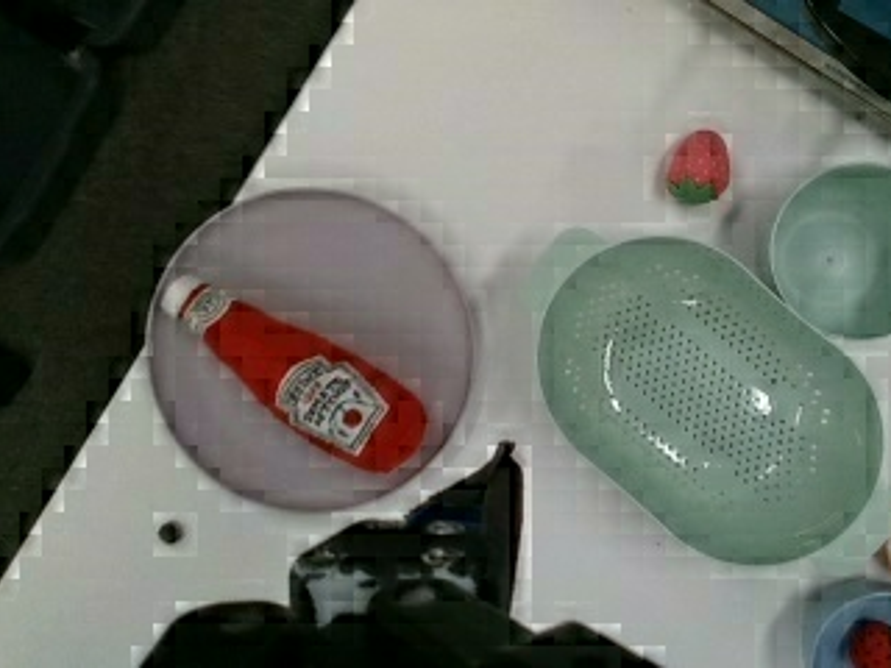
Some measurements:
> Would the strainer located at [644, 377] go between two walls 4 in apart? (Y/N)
N
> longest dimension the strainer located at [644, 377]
9.0 in
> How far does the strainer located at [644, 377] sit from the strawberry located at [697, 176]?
4.9 in
